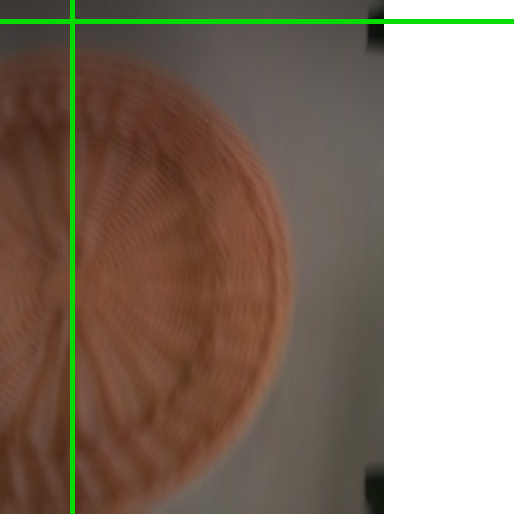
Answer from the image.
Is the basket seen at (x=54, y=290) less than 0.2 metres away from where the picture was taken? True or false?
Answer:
false
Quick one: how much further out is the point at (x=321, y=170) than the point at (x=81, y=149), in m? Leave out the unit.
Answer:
0.085
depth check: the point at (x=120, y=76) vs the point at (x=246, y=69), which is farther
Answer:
point at (x=246, y=69)
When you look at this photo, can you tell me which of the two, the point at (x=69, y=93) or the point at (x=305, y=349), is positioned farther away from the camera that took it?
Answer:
point at (x=305, y=349)
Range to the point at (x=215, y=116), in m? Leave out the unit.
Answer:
0.461
